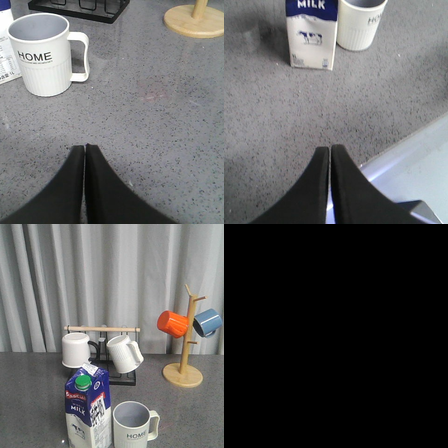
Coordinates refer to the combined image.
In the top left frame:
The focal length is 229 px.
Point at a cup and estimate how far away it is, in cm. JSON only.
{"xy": [44, 53], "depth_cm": 29.6}
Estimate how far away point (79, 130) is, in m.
0.305
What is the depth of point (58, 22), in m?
0.335
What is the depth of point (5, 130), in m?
0.309
